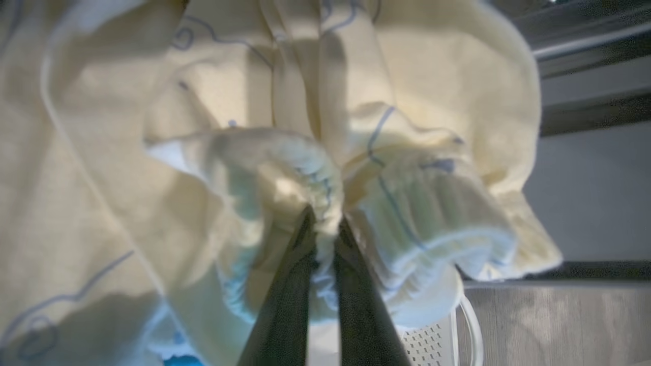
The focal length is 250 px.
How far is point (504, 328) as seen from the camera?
0.47m

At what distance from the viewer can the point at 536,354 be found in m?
0.48

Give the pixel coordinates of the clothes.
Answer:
(433, 101)

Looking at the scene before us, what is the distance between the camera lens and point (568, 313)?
1.615 ft

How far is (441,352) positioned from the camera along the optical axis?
0.924ft

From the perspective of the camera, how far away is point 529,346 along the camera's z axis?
476 mm

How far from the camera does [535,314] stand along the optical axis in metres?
0.48
